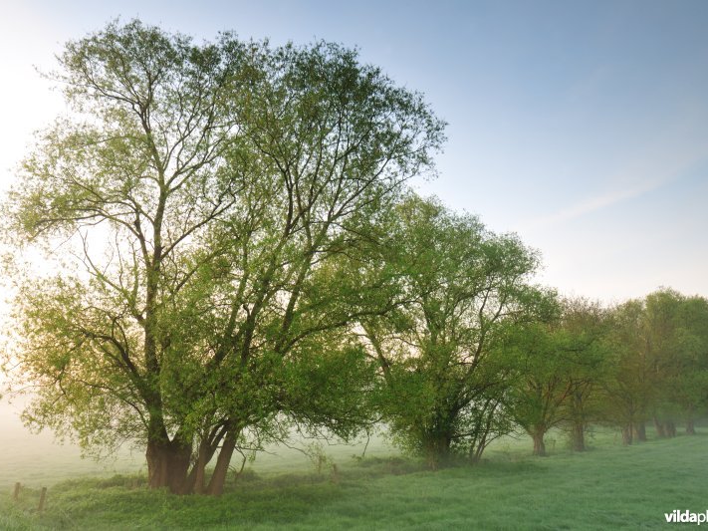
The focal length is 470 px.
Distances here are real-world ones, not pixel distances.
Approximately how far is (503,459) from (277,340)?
32888 millimetres

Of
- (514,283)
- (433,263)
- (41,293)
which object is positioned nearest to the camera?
(41,293)

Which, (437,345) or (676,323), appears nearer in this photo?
(437,345)

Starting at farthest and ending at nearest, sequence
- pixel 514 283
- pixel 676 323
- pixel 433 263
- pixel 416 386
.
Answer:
pixel 676 323, pixel 514 283, pixel 433 263, pixel 416 386

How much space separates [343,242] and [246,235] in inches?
223

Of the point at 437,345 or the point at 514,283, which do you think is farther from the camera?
the point at 514,283

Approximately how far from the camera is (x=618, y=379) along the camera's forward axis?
60616 millimetres

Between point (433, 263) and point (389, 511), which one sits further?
point (433, 263)

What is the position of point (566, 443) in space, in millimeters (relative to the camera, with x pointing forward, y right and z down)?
(57350, 25800, 21702)

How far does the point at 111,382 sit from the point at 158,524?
696cm

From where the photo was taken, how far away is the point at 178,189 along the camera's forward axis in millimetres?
26336

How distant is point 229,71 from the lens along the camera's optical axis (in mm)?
26346

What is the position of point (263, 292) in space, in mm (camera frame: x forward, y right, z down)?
(21698, -4249, 1258)

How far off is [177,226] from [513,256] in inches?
1166

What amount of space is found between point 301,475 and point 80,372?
64.2ft

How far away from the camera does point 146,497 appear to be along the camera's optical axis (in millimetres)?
22752

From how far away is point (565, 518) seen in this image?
21023 mm

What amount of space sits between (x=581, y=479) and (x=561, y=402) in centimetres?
1912

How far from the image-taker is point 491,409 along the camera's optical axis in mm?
39236

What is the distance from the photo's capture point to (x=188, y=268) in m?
23.3

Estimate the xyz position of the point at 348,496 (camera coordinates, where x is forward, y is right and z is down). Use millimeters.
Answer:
(26485, -349, 13142)

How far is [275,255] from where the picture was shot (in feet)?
69.2

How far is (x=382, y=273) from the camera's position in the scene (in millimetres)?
23309
